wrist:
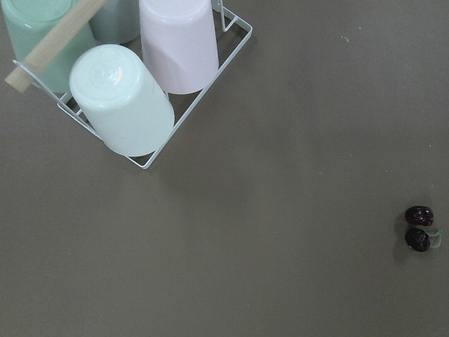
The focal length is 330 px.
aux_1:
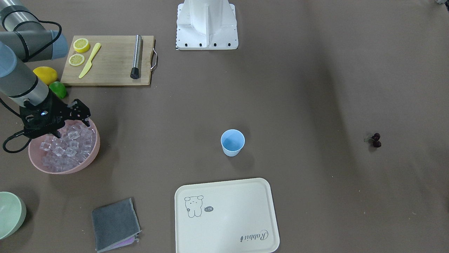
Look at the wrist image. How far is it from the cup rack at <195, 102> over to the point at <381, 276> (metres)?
0.307
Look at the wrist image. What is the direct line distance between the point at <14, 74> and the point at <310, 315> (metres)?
0.369
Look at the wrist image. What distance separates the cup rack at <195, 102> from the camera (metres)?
0.405
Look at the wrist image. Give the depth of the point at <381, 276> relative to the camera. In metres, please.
0.386
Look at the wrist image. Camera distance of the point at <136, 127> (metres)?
0.268
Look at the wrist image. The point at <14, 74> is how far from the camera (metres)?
0.222
